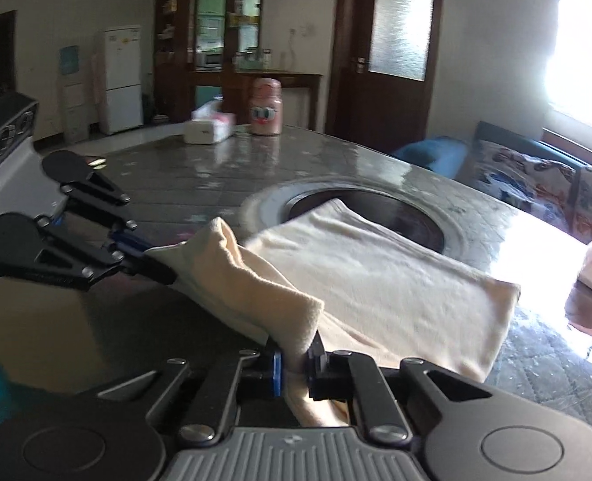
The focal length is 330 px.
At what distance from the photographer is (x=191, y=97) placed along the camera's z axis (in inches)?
142.62

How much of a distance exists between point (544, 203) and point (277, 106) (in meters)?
1.47

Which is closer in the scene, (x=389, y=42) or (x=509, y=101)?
(x=509, y=101)

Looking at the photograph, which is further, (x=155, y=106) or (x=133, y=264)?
(x=155, y=106)

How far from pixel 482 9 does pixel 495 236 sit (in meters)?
1.96

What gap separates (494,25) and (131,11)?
4.34 metres

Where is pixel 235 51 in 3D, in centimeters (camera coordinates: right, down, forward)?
(-63.7, -204.7, 305.7)

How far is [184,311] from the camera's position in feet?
0.90

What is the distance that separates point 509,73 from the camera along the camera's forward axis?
150.7cm

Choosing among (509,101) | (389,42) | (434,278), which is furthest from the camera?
(389,42)

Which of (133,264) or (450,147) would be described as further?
(450,147)

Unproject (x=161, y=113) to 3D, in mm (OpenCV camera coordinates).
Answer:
(-1915, -1848, 4164)

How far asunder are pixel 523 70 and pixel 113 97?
4.19 m

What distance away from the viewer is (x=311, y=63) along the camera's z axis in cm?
243.8

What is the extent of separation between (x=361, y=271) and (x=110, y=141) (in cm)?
390.1

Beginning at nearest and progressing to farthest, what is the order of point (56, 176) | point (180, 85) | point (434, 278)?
point (56, 176) < point (434, 278) < point (180, 85)

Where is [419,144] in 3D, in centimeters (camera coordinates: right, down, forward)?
(60.1, -47.6, 147.1)

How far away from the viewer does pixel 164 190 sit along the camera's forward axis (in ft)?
1.64

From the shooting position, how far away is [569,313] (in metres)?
0.30

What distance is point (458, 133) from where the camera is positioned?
1873 mm

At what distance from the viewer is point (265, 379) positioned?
0.09 m

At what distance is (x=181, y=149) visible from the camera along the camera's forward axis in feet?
2.32

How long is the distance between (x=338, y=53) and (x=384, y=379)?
2.72 m
